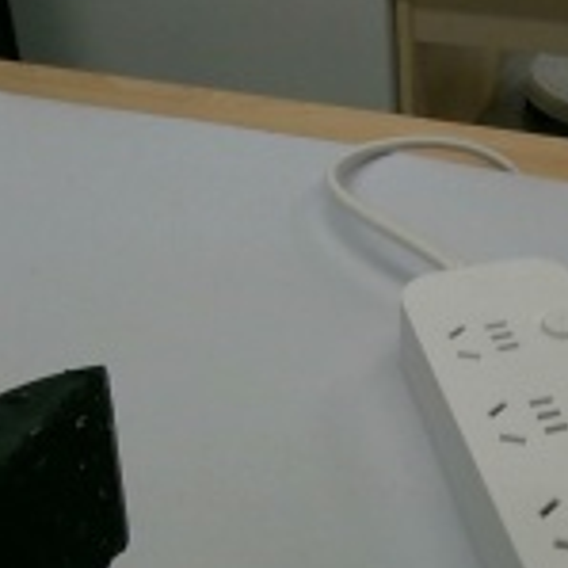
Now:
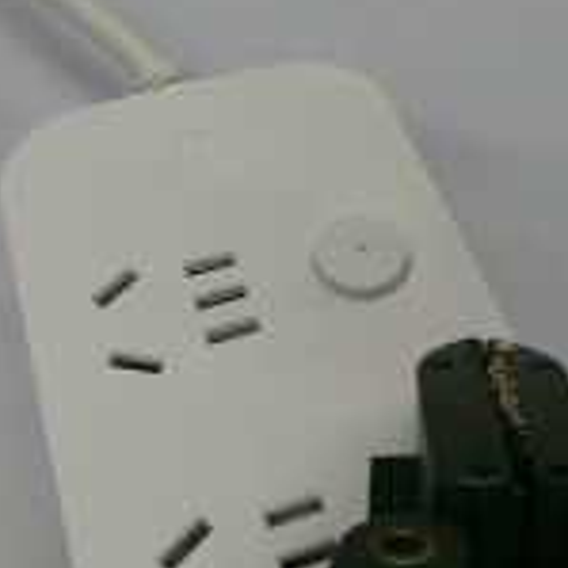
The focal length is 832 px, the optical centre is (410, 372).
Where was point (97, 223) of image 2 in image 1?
[443, 312]
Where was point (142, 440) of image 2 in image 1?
[473, 380]
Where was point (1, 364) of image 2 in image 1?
[378, 389]
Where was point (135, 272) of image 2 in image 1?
[462, 328]
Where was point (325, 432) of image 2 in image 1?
[551, 381]
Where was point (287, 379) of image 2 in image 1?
[532, 364]
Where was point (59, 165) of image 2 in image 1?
[424, 293]
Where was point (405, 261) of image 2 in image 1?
out of view
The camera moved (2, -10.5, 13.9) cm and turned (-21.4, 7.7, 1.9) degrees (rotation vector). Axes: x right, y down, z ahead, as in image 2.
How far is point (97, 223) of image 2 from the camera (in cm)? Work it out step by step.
Match in image 1: (443, 312)
Lens distortion: small
Without the rotation = (443, 312) rotated by (21.4, -7.7, -1.9) degrees = (319, -26)
Shift in y = -26 - 223 = -249 px
Pixels from centre = -26 - 372 = -398 px
Depth = (focal length × move down - pixels from centre × move ahead) / shift = (832 × (-10.5) - (-398) × 13.9) / (-249) = (-8736 - (-5532.2)) / (-249) = -3203.8 / (-249) = 12.9 cm
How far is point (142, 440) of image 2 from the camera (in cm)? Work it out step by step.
Match in image 1: (473, 380)
Lens distortion: small
Without the rotation = (473, 380) rotated by (21.4, -7.7, -1.9) degrees = (355, 55)
Shift in y = 55 - 440 = -385 px
Pixels from centre = 55 - 372 = -317 px
Depth = (focal length × move down - pixels from centre × move ahead) / shift = (832 × (-10.5) - (-317) × 13.9) / (-385) = (-8736 - (-4406.3)) / (-385) = -4329.7 / (-385) = 11.2 cm
